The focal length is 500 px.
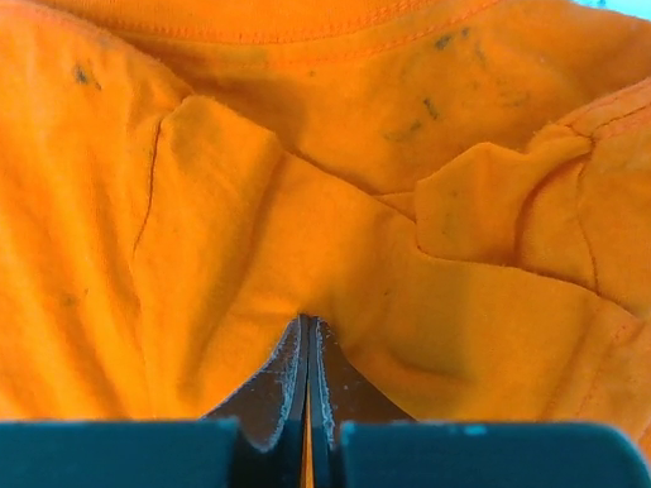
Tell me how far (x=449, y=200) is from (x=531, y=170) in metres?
0.022

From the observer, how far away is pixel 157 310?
0.147 metres

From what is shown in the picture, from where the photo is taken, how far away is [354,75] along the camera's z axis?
0.456ft

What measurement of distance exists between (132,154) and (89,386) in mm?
76

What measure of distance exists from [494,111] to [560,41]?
2.3cm

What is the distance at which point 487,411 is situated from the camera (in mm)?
138

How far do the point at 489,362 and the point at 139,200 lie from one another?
11.0cm

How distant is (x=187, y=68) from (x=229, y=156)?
0.105 feet

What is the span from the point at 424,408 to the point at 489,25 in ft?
0.349

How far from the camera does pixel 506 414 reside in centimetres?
13.7

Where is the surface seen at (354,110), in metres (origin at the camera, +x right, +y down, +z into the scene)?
(0.008, -0.037, 0.141)

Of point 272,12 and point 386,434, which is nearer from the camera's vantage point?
point 386,434

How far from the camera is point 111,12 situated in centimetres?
14.7

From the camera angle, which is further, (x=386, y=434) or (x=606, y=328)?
(x=606, y=328)

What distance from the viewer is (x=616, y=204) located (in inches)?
5.08

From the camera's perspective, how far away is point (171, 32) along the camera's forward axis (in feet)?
0.478

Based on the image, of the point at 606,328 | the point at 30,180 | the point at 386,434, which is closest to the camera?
the point at 386,434

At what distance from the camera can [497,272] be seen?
0.133 m

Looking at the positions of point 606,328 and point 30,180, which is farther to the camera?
point 30,180

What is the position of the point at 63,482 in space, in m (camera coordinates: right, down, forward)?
(-0.017, 0.015, 0.031)

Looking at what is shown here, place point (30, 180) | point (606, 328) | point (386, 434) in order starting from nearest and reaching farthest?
1. point (386, 434)
2. point (606, 328)
3. point (30, 180)

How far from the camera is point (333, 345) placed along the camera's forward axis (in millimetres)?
119

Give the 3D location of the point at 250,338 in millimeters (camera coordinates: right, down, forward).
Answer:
(-23, 28, 148)
